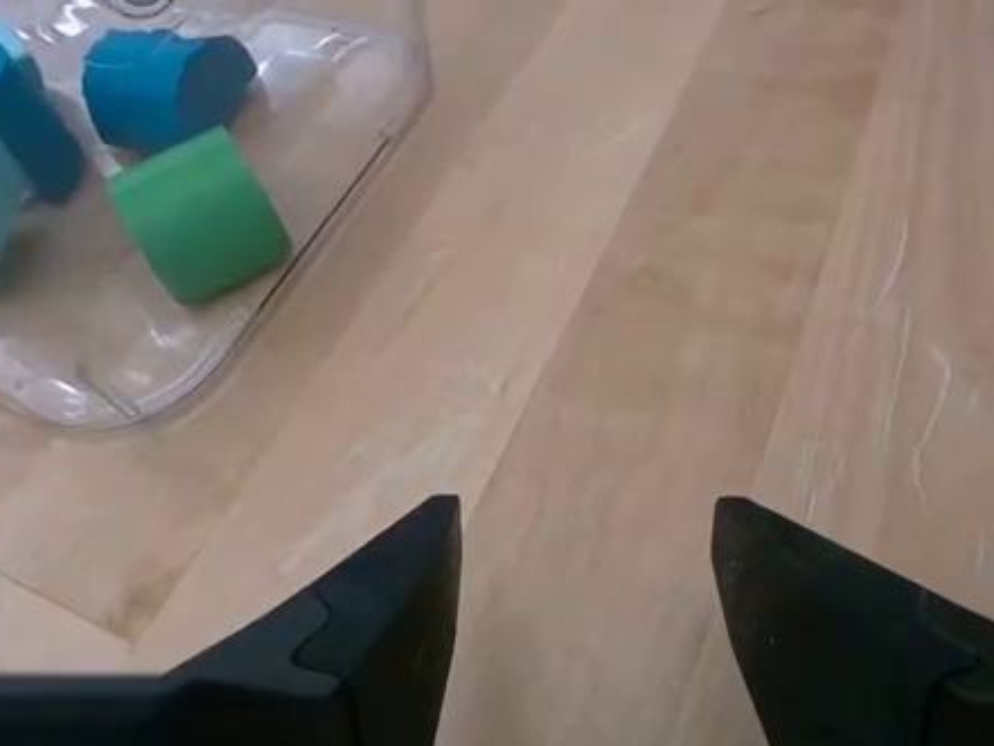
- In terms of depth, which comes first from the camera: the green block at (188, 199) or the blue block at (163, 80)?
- the green block
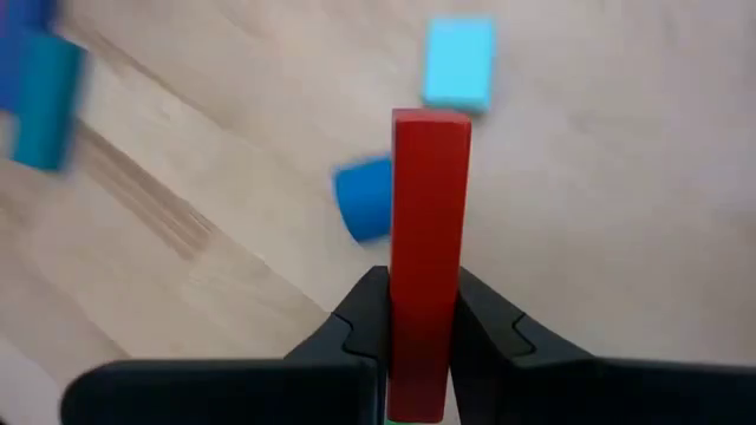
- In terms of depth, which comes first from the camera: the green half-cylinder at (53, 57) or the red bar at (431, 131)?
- the red bar
